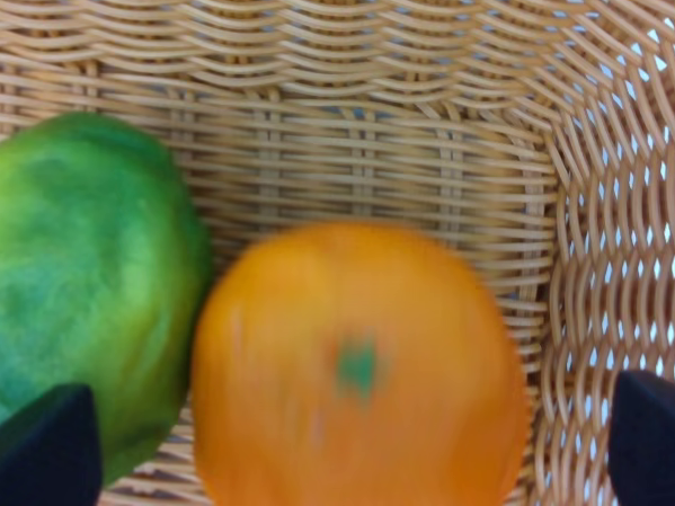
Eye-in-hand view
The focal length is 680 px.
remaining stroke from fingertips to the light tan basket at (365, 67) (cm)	9
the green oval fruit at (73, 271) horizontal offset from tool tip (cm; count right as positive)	-5
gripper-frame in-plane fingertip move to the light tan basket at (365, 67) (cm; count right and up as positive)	1, 5
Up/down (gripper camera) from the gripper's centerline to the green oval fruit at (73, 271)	up
